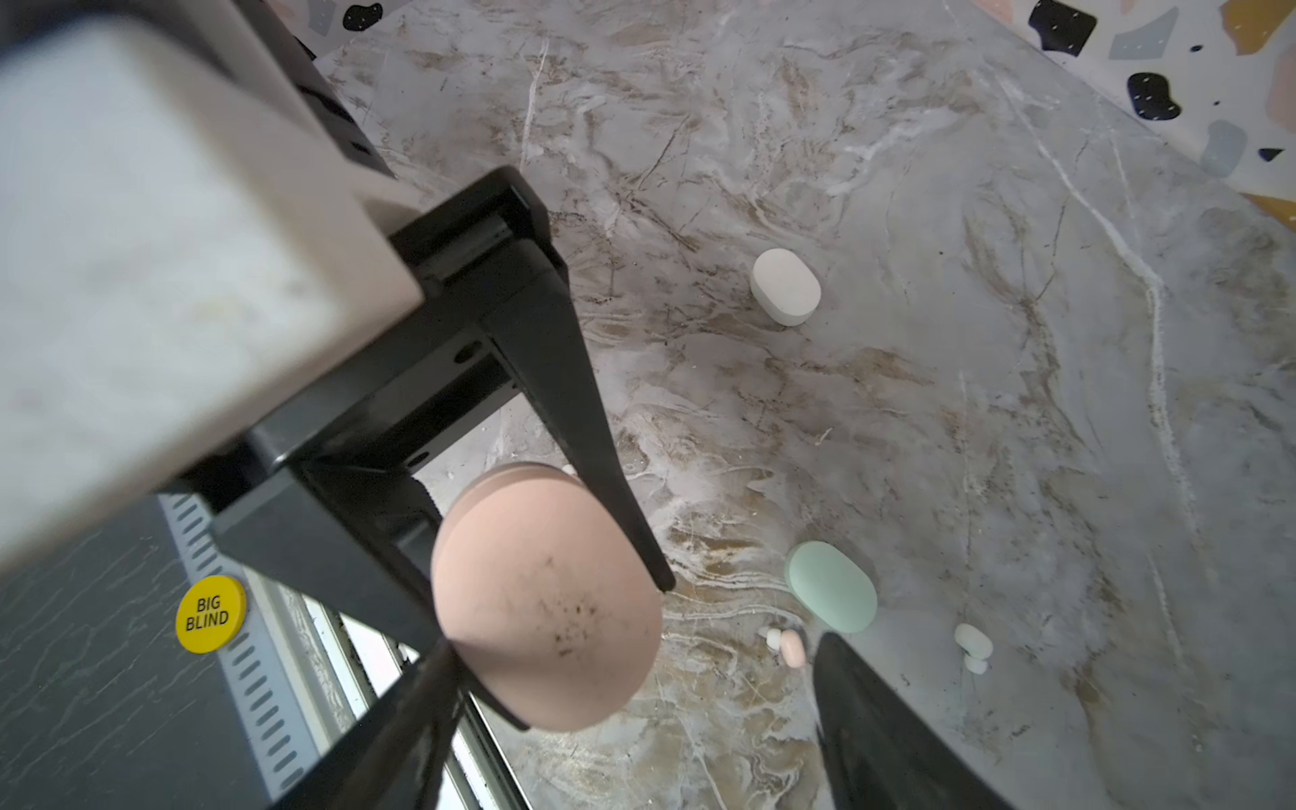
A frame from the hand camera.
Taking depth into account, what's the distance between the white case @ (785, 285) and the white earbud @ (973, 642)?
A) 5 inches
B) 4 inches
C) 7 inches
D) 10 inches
D
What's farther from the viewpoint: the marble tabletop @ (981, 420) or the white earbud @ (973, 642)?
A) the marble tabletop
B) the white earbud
A
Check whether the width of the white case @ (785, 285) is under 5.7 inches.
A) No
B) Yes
B
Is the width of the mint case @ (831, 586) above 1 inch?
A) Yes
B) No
A
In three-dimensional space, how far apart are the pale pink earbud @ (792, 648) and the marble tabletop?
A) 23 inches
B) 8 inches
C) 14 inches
B
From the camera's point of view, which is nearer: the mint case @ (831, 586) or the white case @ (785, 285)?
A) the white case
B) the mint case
B
